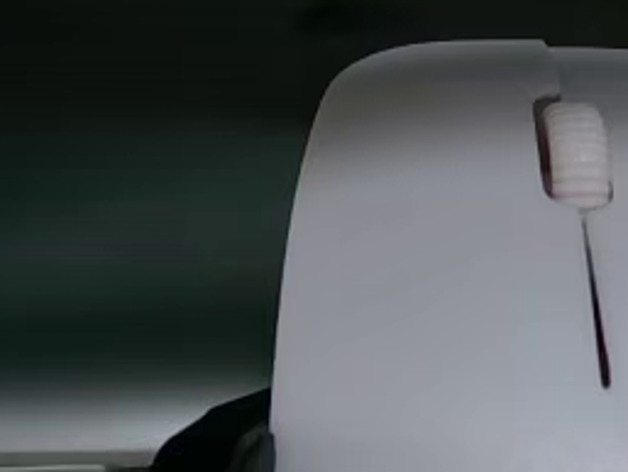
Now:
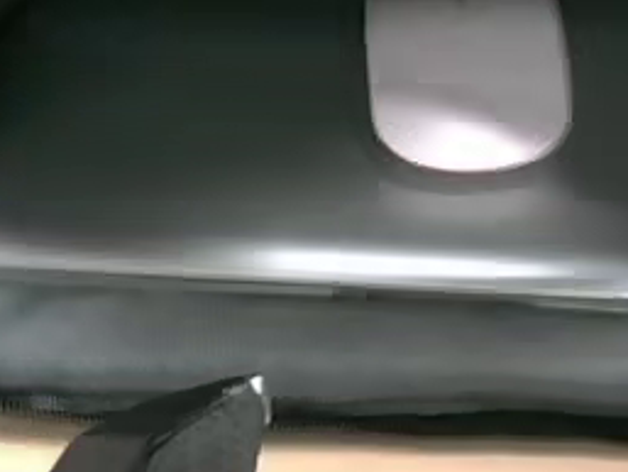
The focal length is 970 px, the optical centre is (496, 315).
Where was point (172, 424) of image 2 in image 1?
on the gripper
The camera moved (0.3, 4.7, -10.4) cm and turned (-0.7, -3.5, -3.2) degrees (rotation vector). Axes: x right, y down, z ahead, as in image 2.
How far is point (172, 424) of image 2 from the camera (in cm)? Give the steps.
In image 1: it moves with the camera, so can't triangulate
Estimated depth ≈ 8.0 cm
